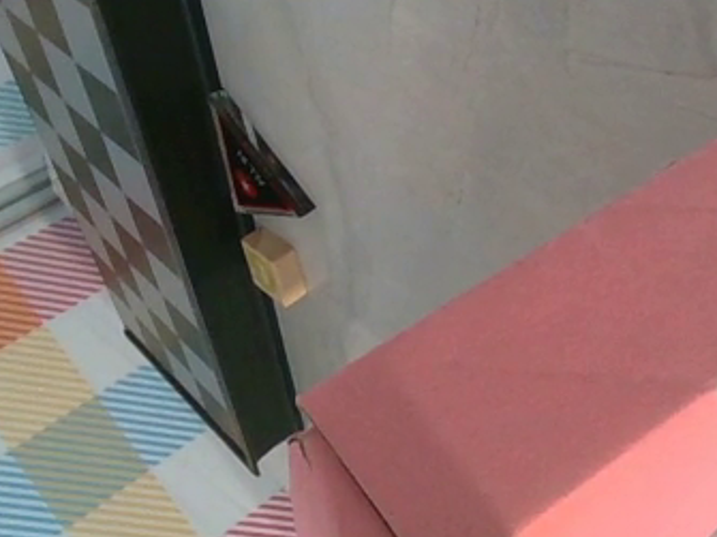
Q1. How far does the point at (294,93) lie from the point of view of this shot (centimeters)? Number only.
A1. 33.5

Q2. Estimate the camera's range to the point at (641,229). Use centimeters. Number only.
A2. 12.1

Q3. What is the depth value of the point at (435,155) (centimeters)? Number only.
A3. 28.0

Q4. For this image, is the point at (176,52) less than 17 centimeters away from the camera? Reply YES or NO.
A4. NO

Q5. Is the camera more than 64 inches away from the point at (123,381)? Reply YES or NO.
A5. NO

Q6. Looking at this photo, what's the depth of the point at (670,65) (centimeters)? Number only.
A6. 18.7

